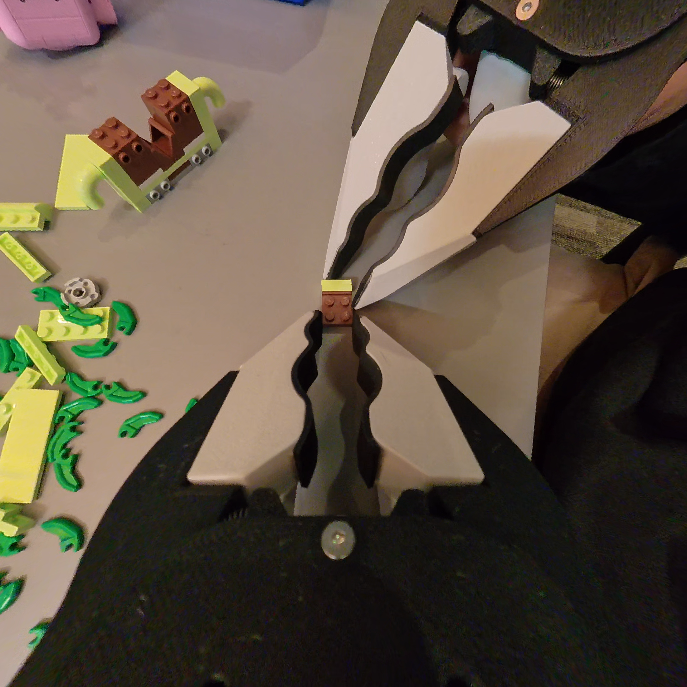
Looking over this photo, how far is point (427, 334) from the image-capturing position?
0.518ft

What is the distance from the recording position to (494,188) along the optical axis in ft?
0.341

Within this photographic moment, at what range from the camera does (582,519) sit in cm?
12.3

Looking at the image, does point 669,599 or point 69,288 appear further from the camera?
point 69,288

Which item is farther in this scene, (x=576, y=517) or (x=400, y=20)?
(x=576, y=517)

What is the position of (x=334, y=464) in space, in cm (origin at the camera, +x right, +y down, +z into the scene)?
(-0.4, 5.9, 14.0)

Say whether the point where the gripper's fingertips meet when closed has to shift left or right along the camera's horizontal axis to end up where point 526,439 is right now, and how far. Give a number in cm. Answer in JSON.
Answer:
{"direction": "right", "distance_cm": 9.4}

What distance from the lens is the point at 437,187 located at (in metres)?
0.179

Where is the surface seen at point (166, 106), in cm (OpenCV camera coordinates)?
(-8.6, -11.5, 14.0)

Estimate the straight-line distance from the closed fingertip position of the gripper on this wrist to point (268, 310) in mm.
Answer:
40

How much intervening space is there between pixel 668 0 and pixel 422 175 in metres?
0.095

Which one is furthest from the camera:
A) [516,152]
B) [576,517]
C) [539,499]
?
[576,517]

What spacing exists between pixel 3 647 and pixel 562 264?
0.380 metres

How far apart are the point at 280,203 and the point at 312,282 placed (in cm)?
5.3

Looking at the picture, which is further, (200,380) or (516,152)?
(200,380)

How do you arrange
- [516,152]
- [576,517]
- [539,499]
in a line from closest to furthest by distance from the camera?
[539,499] → [516,152] → [576,517]

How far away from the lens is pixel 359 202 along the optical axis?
0.414 ft

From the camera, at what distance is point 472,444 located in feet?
0.235

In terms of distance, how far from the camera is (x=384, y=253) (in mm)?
167

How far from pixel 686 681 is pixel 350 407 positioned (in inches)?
5.75

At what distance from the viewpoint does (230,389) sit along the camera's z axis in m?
0.088

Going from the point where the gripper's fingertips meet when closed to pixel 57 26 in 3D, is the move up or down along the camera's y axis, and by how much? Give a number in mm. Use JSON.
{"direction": "up", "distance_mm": 169}

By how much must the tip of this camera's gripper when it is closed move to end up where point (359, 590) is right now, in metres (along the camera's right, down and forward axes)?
(0.002, 0.052, -0.108)

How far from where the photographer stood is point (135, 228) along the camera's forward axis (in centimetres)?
16.0

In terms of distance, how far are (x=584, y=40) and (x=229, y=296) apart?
161mm

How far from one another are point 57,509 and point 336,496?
12.3cm

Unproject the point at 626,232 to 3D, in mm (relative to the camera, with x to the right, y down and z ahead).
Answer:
(1003, -395, 1021)
